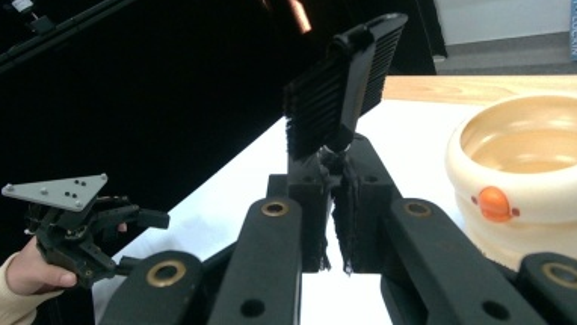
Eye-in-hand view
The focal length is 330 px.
Q: How far back from the lens is the small black brush? Tell me briefly.
A: 7.8 cm or so.
Q: If you measured the orange button with a tape, what would you get along its longest side? Answer in a sentence.
A: It comes to about 2.0 cm.
Q: What's the length of the vector from the small black brush at x=334, y=92 to the orange button at x=493, y=200? Tell me briefly.
A: Around 15.0 cm, point to point.
